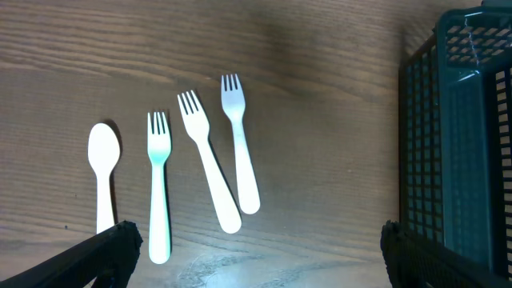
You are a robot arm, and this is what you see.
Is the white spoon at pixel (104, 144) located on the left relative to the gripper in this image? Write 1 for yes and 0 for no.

1

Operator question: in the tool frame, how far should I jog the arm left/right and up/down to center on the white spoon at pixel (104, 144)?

Left: 6.6in, then down: 2.1in

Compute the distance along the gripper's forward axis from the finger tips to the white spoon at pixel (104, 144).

Around 7.2in

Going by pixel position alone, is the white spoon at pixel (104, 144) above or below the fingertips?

Above

